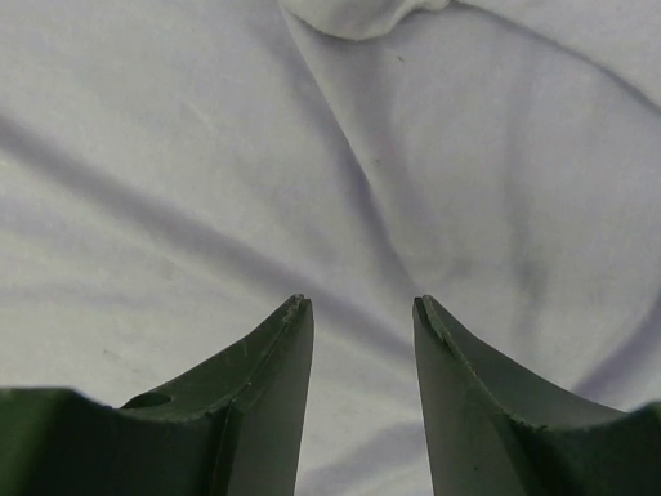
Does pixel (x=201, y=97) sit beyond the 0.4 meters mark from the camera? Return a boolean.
False
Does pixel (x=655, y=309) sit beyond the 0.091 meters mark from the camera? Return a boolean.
True
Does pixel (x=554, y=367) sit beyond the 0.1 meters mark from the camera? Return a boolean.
True
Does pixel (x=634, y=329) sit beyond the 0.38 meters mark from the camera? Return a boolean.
False
